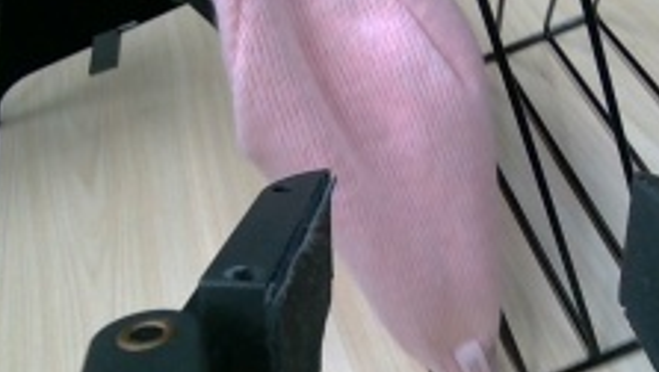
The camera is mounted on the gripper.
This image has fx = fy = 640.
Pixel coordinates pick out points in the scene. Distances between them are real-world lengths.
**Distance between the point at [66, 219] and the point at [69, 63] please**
Roughly 15.7 centimeters in a straight line.

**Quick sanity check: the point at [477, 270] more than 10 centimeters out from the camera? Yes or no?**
Yes

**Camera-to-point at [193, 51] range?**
That's 46.9 centimeters.

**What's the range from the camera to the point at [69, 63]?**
The depth is 51.2 centimeters.

